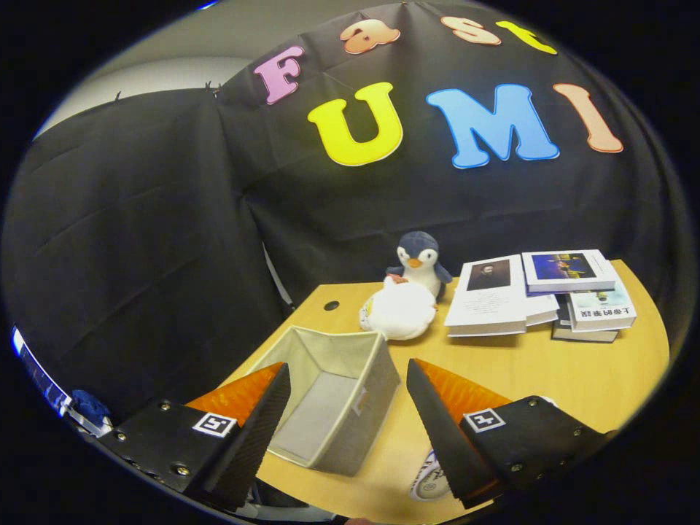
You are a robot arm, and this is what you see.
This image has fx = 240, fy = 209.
Operator: the depth at pixel (175, 177)?
a: 132.7cm
b: 37.4cm
c: 70.4cm
Robot: c
Operator: What's the straight distance from pixel (475, 111) over to pixel (322, 436)?
a: 214.6cm
b: 98.3cm
Robot: b
Operator: How far is pixel (462, 178) from me, looking through this camera?
a: 62.1cm
b: 28.2cm
Robot: a
Operator: closest to cam between pixel (157, 375) and pixel (322, 436)?
a: pixel (157, 375)
b: pixel (322, 436)
Robot: b
